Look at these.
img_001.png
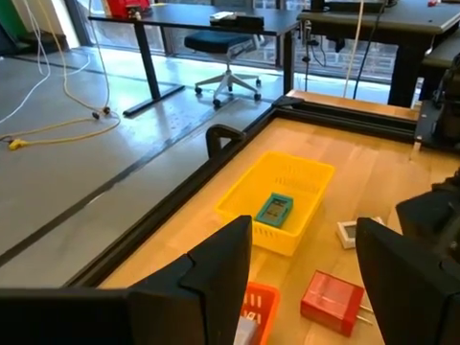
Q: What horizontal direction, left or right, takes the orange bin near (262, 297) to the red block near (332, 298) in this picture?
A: right
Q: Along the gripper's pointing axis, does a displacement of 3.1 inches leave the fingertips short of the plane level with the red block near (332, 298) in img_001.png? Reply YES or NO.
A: YES
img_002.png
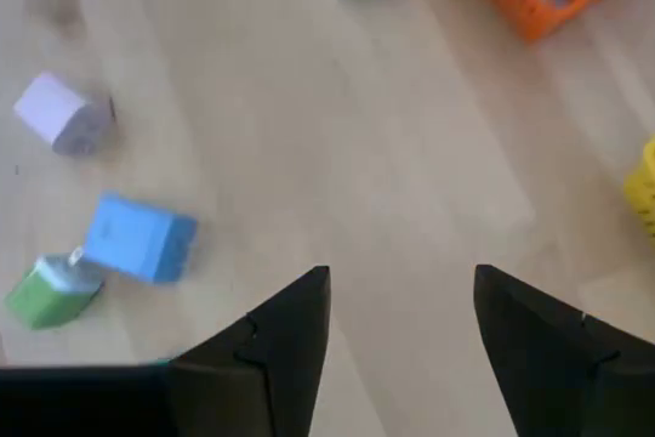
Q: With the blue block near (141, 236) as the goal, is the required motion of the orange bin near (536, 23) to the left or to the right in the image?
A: left
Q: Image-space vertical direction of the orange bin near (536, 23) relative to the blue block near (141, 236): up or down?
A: up
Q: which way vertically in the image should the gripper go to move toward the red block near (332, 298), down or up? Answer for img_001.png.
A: down
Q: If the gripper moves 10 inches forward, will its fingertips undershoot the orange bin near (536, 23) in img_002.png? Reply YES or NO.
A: NO
